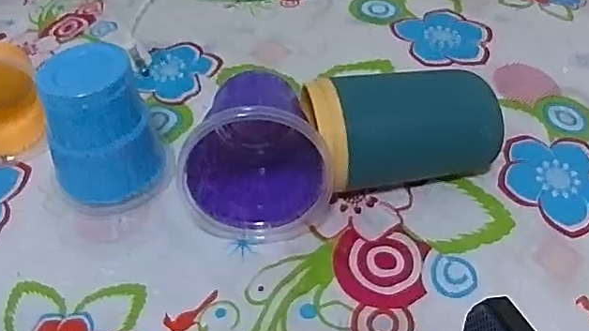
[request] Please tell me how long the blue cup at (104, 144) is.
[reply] 95 mm
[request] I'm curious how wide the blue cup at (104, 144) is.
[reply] 58 mm
